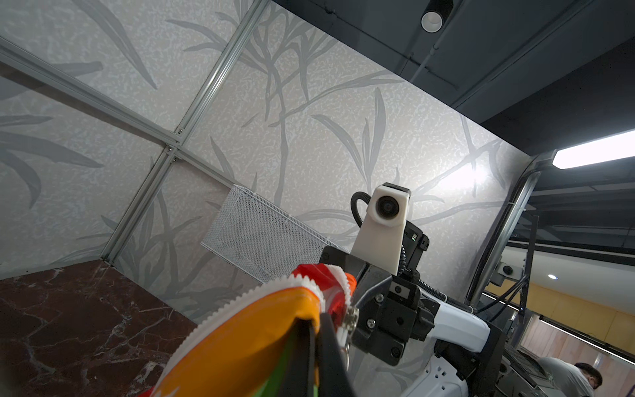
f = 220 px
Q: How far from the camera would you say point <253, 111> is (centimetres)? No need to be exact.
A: 75 cm
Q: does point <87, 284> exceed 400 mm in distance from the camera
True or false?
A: True
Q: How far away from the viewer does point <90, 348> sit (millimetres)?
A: 417 mm
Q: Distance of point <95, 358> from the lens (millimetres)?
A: 406 mm
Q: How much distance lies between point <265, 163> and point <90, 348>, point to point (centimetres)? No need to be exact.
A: 55 cm
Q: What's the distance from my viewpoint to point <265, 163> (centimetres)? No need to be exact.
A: 74 cm
